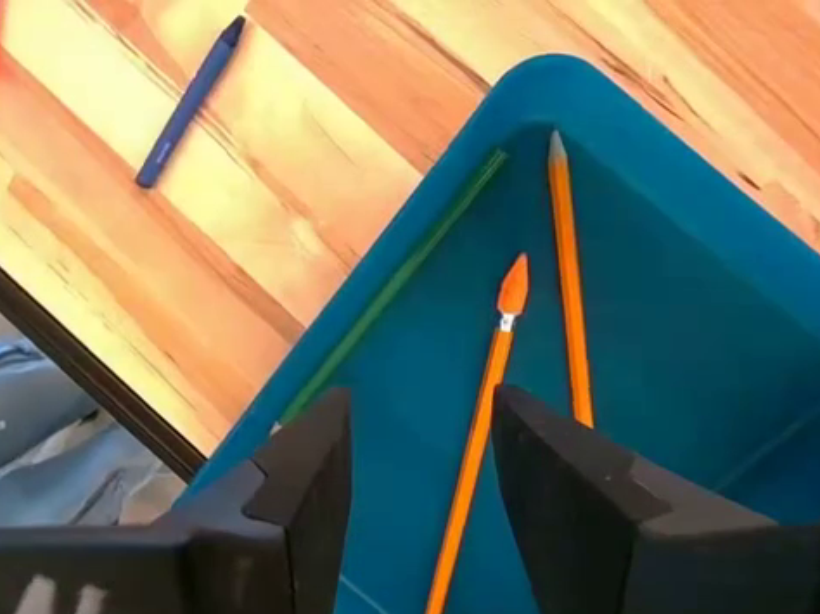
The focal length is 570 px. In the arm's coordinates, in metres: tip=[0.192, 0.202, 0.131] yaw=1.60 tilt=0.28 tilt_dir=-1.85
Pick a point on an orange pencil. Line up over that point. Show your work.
Orange pencil: at (516, 282)
Where the gripper would land: (487, 272)
Gap right in the image: about 0.012 m
Gap up in the image: about -0.003 m
Image right, in the arm's axes = (cos(yaw), sin(yaw)) = (cos(1.60), sin(1.60)) = (-0.029, 1.000)
Image up, in the arm's axes = (-sin(yaw), cos(yaw)) = (-1.000, -0.029)
Move = gap right * image right + gap up * image up = 0.012 * (-0.029, 1.000) + (-0.003) * (-1.000, -0.029) = (0.003, 0.012) m
New position = tip + move = (0.192, 0.202) + (0.003, 0.012) = (0.195, 0.214) m
Length of the move = sqrt(0.003^2 + 0.012^2) = 0.012 m
Already lined up (within 0.02 m)? 0.012 < 0.02, so yes
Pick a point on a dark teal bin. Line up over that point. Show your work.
Dark teal bin: at (755, 362)
Where the gripper would land: (487, 272)
Gap right in the image: about 0.107 m
Gap up in the image: about -0.032 m
Image right, in the arm's axes = (cos(yaw), sin(yaw)) = (cos(1.60), sin(1.60)) = (-0.029, 1.000)
Image up, in the arm's axes = (-sin(yaw), cos(yaw)) = (-1.000, -0.029)
Move = gap right * image right + gap up * image up = 0.107 * (-0.029, 1.000) + (-0.032) * (-1.000, -0.029) = (0.029, 0.108) m
New position = tip + move = (0.192, 0.202) + (0.029, 0.108) = (0.221, 0.310) m
Length of the move = sqrt(0.029^2 + 0.108^2) = 0.112 m
Already lined up (within 0.02 m)? 0.112 >= 0.02, so no
